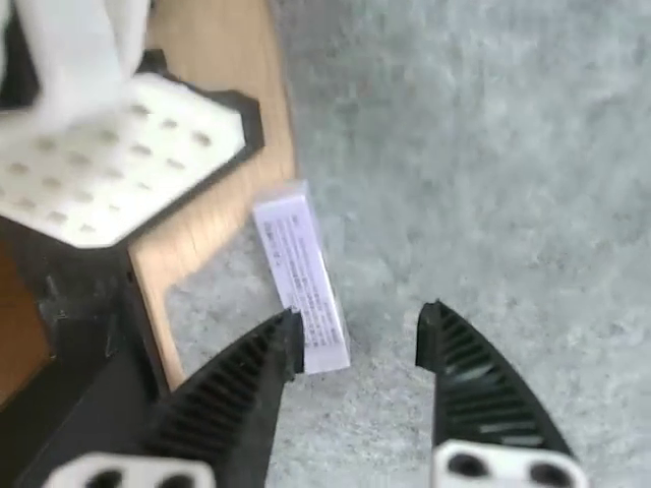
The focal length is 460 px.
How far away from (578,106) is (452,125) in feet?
0.104

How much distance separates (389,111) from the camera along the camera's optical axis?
0.399ft

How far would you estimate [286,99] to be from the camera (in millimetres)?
121

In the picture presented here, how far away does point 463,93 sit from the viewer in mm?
118

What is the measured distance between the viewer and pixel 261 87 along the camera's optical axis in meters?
0.120

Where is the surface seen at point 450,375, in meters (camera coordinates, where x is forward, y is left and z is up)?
(0.097, -0.027, -0.028)

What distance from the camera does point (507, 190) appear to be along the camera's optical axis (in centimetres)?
13.1

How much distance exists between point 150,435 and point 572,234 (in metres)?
0.123

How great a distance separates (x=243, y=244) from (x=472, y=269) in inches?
2.82

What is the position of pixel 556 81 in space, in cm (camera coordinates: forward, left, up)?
(11.6, -5.9, 3.9)

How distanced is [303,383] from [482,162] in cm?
10.1

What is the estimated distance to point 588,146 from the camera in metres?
0.124

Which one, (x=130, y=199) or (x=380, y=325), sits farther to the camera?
(x=380, y=325)

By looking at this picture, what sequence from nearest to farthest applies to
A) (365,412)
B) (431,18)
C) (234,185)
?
(431,18)
(234,185)
(365,412)

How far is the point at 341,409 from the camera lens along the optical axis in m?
0.177

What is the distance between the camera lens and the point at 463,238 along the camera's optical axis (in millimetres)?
139

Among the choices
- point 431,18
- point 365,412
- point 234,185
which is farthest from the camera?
point 365,412

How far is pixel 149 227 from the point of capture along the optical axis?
13.5 centimetres

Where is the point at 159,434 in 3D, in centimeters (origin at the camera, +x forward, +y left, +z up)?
(8.4, 2.9, -3.5)

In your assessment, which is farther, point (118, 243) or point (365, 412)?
point (365, 412)

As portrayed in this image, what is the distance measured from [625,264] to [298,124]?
0.107 metres
